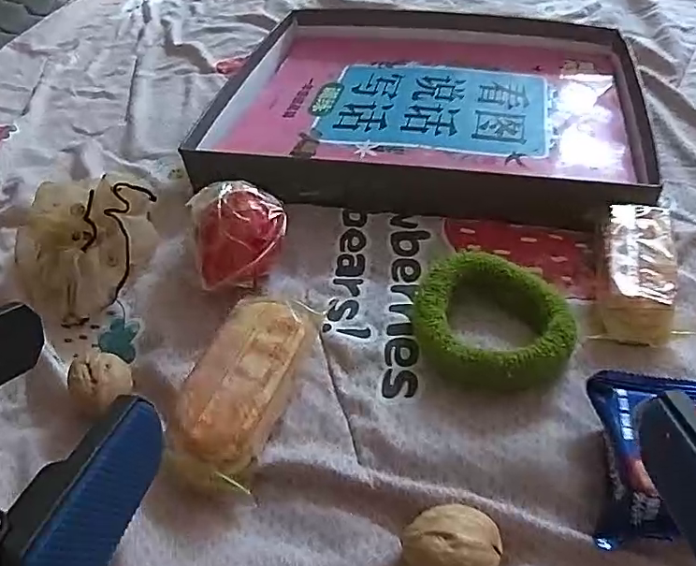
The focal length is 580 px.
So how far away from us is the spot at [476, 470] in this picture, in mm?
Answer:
219
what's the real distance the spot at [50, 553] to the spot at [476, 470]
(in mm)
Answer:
180
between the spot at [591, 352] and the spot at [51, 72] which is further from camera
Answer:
spot at [51, 72]
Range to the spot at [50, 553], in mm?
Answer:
69
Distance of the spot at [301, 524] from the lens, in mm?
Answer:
213
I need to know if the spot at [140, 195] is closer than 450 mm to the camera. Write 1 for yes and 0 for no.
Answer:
1
